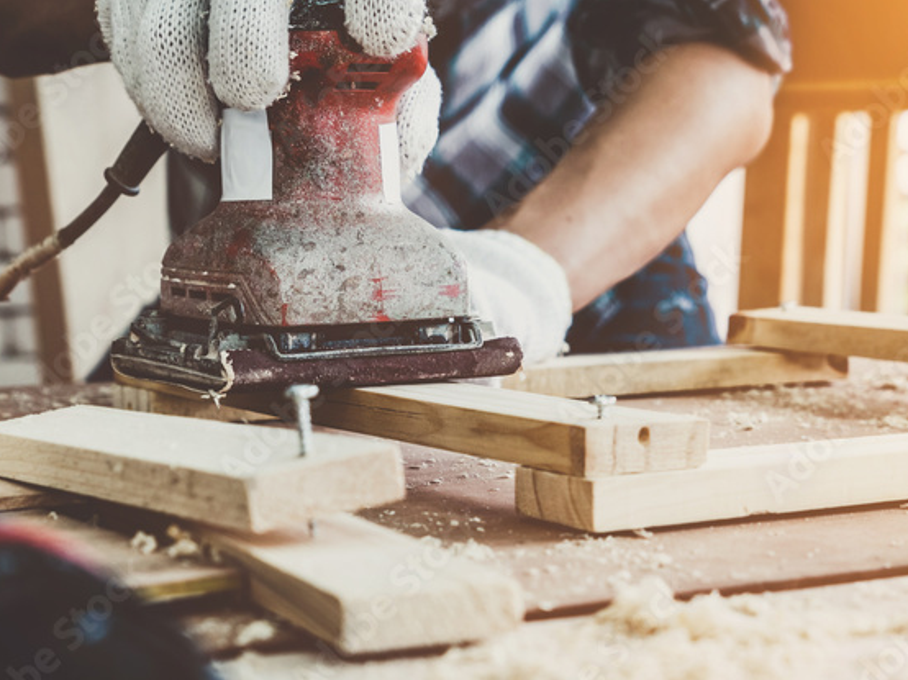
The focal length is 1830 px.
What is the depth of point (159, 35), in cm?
71.8
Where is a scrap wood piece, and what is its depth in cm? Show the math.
Position in the image: (485, 423)
Endpoints: (122, 384), (707, 443)
Span in the image = √((707 - 122)² + (443 - 384)²) = 588 px
Actual span ≈ 20.4 cm
Distance = focal length × actual span / span in the image = 1830 × 20.4 / 588 = 63.5 cm
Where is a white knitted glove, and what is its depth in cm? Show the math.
Position in the image: (241, 10)
Endpoints: (97, 17), (425, 0)
Span in the image = √((425 - 97)² + (17 - 0)²) = 328 px
Actual span ≈ 12.7 cm
Distance = focal length × actual span / span in the image = 1830 × 12.7 / 328 = 70.9 cm
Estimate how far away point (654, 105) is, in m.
1.031
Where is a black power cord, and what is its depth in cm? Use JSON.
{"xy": [46, 248], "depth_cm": 87.2}
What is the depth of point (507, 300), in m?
0.834
